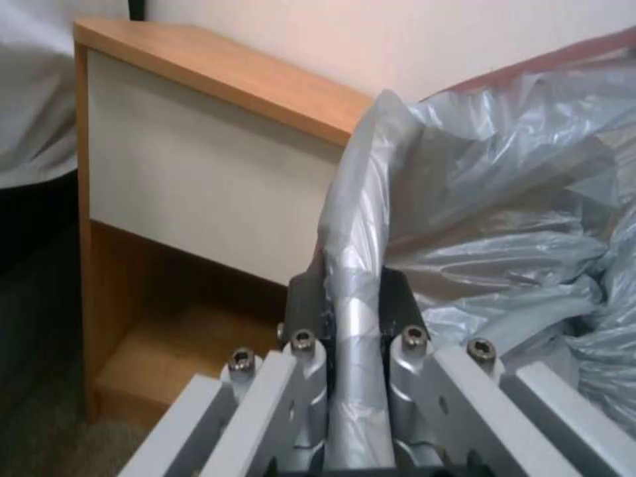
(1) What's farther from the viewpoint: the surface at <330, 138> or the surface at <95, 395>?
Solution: The surface at <95, 395> is more distant.
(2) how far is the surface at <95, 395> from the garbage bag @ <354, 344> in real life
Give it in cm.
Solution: Somewhere around 55.5 cm.
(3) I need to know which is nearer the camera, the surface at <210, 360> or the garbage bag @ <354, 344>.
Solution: The garbage bag @ <354, 344> is nearer the lens.
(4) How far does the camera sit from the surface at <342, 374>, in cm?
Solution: I'd estimate 10.2 cm.
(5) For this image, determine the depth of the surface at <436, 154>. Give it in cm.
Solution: 15.4 cm, roughly.
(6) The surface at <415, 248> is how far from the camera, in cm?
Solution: It's roughly 17.8 cm from the lens.
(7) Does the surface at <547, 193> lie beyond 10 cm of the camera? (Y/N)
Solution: Y
